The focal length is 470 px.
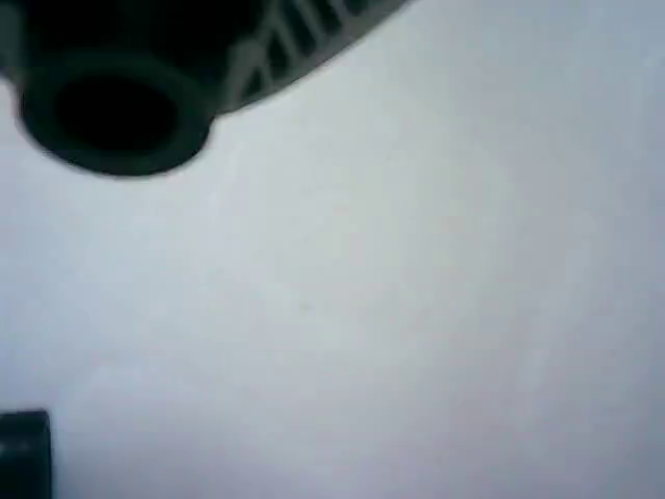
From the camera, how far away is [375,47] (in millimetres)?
176

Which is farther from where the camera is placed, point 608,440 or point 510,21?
point 608,440

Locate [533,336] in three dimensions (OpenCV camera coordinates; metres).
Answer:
(0.089, 0.041, 0.221)

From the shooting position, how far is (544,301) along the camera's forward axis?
0.214 metres

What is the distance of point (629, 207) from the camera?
0.648 feet

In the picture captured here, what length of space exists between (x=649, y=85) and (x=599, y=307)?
0.096 meters

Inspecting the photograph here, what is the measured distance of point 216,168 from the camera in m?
0.195

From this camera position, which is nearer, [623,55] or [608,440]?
[623,55]

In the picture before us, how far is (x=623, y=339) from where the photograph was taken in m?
0.221

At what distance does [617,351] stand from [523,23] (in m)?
0.155

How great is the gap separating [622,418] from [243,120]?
233 mm

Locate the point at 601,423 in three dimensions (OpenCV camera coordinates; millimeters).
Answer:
(131, 88, 239)

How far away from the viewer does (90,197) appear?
0.658 ft

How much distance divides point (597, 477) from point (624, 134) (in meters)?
0.182

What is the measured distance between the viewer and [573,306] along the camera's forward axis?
0.215 metres

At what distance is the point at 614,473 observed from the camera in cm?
25.1

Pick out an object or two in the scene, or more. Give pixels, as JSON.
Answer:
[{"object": "black sleeve", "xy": [112, 113]}]
